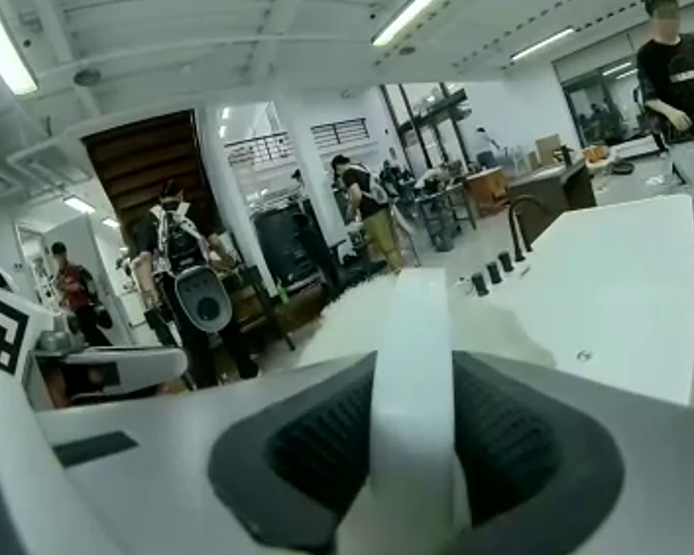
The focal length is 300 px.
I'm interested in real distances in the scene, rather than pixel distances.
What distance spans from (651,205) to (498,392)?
1652mm

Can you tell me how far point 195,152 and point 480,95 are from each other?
468.2 cm

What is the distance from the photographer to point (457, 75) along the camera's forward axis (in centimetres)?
399.4

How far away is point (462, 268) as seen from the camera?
2.91 m

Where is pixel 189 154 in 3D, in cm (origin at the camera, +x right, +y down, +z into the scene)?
(-199.2, -138.9, 341.3)

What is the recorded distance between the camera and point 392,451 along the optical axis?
0.09 metres

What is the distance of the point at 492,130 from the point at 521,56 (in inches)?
56.93

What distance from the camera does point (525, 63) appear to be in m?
3.70

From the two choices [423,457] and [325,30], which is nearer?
[423,457]

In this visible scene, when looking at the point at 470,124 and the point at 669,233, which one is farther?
the point at 470,124

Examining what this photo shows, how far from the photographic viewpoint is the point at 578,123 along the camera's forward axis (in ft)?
12.51

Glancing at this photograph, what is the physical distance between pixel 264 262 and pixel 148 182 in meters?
1.74

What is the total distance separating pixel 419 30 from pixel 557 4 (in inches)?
85.23

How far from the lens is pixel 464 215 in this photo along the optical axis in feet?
14.25

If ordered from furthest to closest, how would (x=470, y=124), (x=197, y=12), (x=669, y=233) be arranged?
1. (x=470, y=124)
2. (x=197, y=12)
3. (x=669, y=233)

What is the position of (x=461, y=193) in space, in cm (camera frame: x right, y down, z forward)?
(171.4, -124.2, 416.4)

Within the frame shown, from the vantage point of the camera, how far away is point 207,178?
359.9 cm

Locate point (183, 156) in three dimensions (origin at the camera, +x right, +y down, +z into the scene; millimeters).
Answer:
(-2051, -1352, 3387)

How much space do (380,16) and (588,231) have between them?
9.418 feet

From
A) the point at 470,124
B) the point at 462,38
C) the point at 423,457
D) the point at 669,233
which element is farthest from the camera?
the point at 470,124

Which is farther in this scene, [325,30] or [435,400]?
[325,30]

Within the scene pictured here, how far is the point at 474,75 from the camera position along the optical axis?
3980 millimetres

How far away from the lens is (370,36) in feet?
8.38
